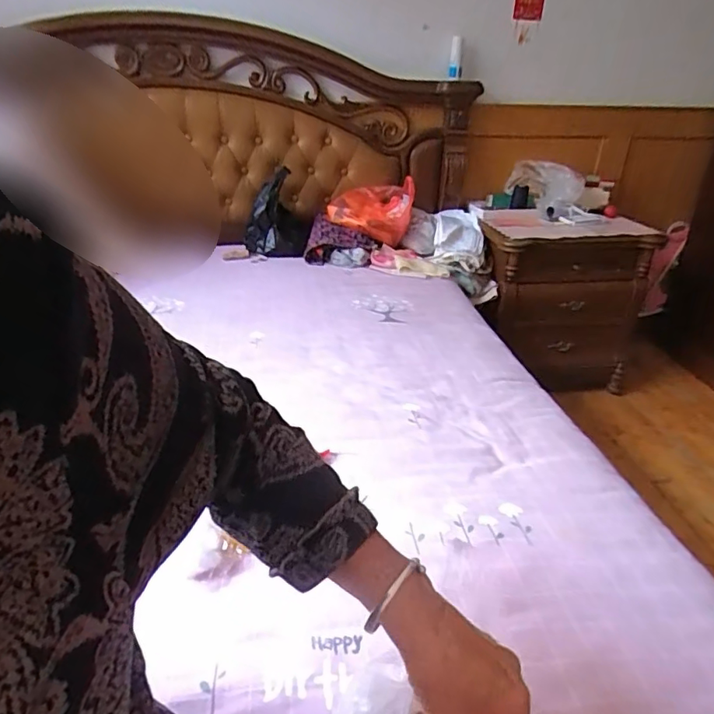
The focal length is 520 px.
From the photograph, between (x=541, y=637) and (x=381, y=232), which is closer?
(x=541, y=637)

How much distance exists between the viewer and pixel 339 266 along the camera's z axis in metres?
1.474

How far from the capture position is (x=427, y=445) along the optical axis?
0.835 m

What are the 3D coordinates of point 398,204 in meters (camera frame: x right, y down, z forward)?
(0.123, -0.449, 1.541)

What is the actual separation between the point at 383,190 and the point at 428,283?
34.8cm

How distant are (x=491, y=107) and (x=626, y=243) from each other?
1.764 feet

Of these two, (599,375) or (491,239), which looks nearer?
(491,239)

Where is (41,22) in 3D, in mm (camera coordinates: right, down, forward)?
(-841, -891, 1391)

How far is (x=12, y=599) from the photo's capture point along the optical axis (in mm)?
189

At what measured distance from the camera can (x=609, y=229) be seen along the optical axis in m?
1.508

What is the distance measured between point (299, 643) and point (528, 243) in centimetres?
126.1

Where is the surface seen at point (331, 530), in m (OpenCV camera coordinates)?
(-0.018, 0.121, 0.363)

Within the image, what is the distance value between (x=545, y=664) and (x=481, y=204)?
1367 mm

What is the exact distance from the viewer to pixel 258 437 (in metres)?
0.388

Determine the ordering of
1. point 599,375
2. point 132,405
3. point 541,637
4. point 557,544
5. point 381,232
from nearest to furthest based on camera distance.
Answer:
point 132,405 < point 541,637 < point 557,544 < point 381,232 < point 599,375

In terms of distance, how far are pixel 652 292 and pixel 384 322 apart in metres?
1.183

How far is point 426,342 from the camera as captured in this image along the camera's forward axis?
111.7 cm

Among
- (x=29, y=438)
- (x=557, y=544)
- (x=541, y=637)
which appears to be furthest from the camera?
(x=557, y=544)

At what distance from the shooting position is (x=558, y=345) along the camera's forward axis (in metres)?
1.602

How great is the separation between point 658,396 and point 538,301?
0.526 meters

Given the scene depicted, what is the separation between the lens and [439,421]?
899 mm

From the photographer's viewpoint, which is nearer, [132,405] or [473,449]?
[132,405]

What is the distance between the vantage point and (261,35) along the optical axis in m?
1.389
